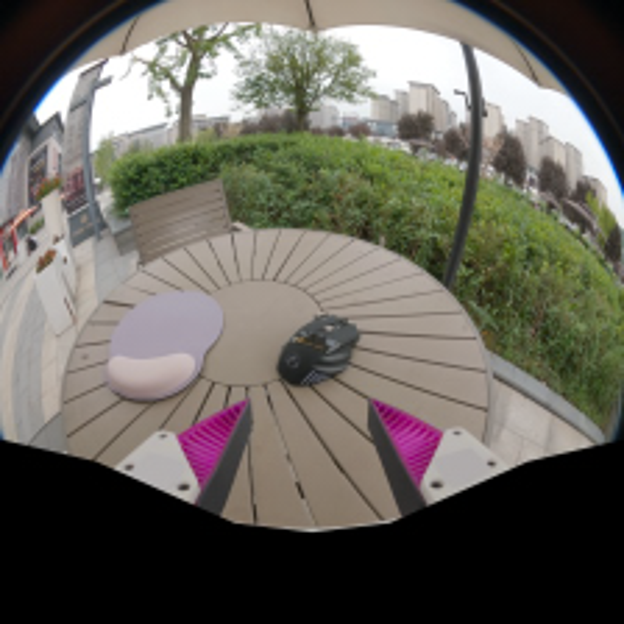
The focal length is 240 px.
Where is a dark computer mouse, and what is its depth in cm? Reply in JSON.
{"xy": [321, 349], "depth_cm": 30.7}
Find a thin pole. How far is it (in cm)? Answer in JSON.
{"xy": [472, 185], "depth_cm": 61.1}
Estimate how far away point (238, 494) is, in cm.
19.1
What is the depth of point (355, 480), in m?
0.21
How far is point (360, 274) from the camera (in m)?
0.51
